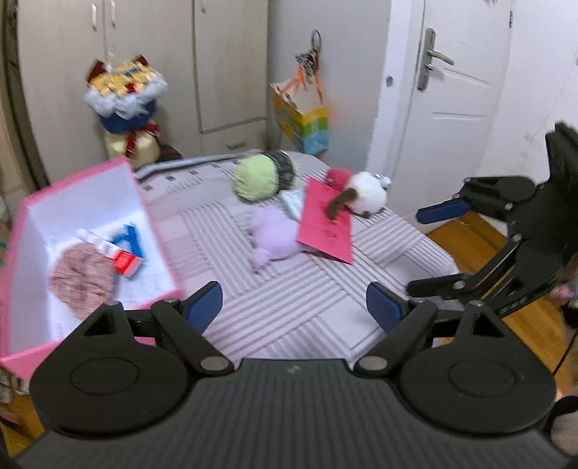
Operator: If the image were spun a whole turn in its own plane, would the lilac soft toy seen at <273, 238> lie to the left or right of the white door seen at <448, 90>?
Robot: left
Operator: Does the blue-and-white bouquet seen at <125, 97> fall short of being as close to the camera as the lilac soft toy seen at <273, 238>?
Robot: yes
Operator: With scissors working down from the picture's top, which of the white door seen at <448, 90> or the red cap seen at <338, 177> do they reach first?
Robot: the white door
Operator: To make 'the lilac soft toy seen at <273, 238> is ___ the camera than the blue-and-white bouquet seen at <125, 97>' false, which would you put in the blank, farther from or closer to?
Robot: farther from
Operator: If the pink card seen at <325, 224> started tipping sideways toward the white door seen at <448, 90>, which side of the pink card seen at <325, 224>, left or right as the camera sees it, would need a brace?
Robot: right
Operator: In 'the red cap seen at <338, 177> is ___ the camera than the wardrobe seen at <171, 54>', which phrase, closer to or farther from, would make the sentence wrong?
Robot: farther from
